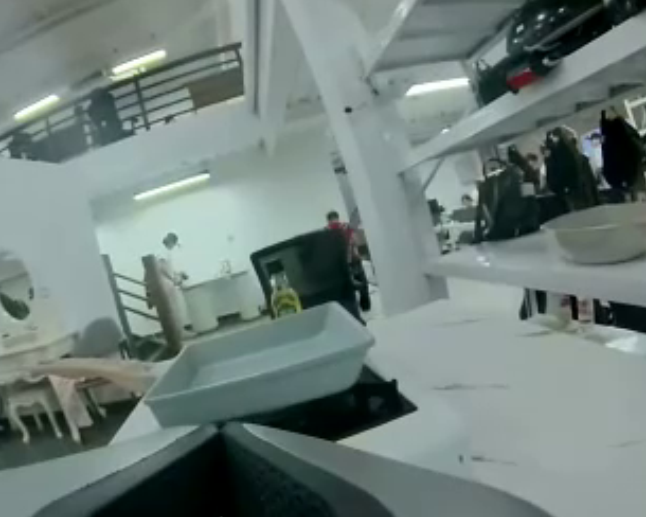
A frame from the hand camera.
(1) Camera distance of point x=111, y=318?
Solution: The distance between the lens and point x=111, y=318 is 2.08 meters.
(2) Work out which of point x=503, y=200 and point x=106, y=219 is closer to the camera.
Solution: From the camera's viewpoint, the closer of point x=503, y=200 and point x=106, y=219 is point x=503, y=200.
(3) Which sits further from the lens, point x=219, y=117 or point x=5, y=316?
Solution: Of point x=5, y=316 and point x=219, y=117, the more remote from the camera is point x=219, y=117.
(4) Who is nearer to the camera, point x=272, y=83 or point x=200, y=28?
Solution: Comparing point x=272, y=83 and point x=200, y=28, the smaller distance from the camera belongs to point x=272, y=83.
